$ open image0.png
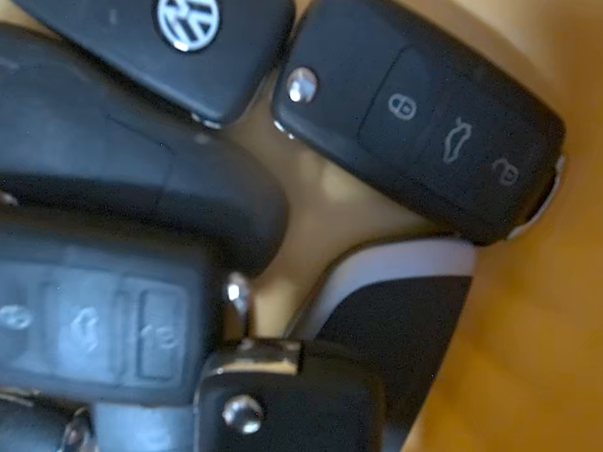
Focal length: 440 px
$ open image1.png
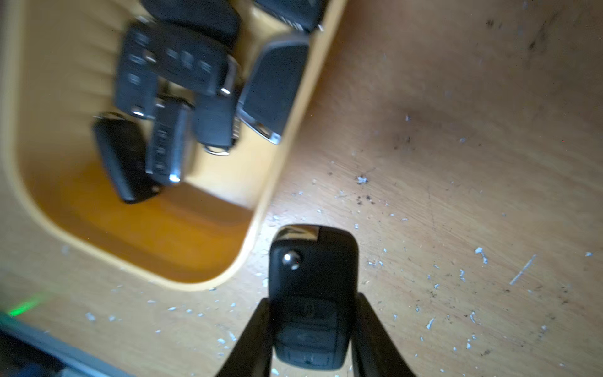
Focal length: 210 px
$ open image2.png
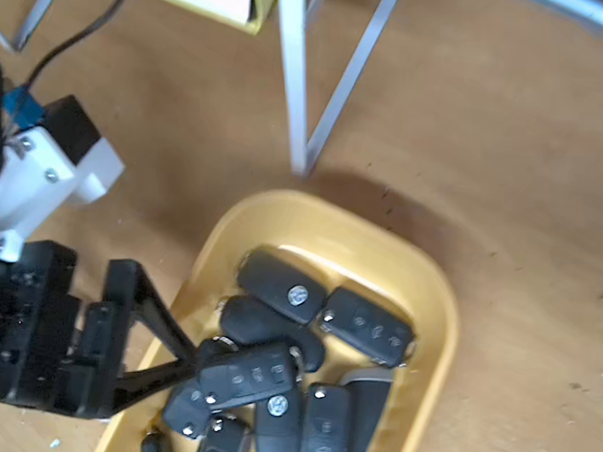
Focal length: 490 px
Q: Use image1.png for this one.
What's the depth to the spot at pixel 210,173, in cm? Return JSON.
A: {"value_cm": 18.6}
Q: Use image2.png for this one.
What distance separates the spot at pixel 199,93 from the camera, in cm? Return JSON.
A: {"value_cm": 42.5}
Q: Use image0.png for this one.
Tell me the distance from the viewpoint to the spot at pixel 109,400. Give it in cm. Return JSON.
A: {"value_cm": 8.2}
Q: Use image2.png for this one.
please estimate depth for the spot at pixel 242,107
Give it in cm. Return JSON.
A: {"value_cm": 42.1}
